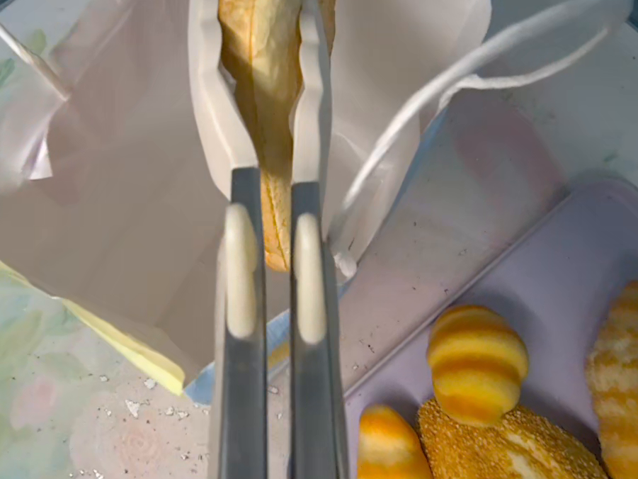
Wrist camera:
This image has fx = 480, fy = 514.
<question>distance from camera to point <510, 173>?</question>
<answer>About 0.467 metres</answer>
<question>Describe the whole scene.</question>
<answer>A gripper with pale, wavy-edged fingers holds a long golden bread-like item over an open bag with white cord handles. At the lower right, several bread-like items sit on a pale purple tray. The surface underneath has a soft floral pattern and some scattered crumbs.</answer>
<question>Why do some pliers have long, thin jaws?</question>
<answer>Long, thin jaws let them reach into tight spaces and grip small parts.</answer>
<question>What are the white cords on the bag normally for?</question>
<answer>Carrying the bag.</answer>
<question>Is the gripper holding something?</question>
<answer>Yes, a bread-like item.</answer>
